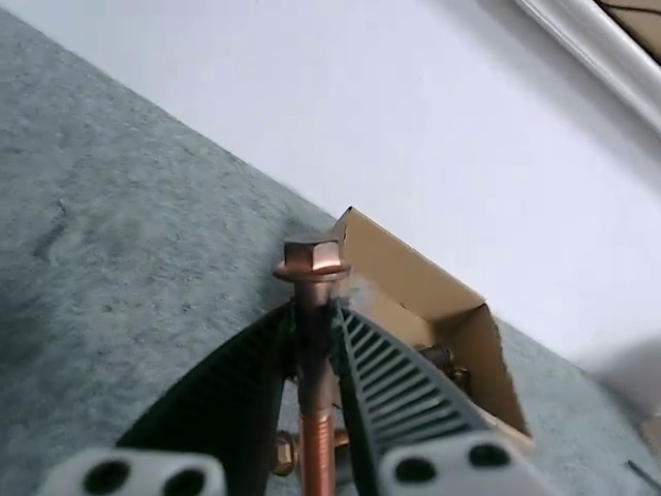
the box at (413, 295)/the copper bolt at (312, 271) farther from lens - The box.
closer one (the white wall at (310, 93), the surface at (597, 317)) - The white wall at (310, 93).
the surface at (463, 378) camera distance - 356 mm.
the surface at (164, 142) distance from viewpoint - 383 mm.
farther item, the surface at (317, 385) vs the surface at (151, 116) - The surface at (151, 116).
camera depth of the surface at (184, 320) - 257 mm.
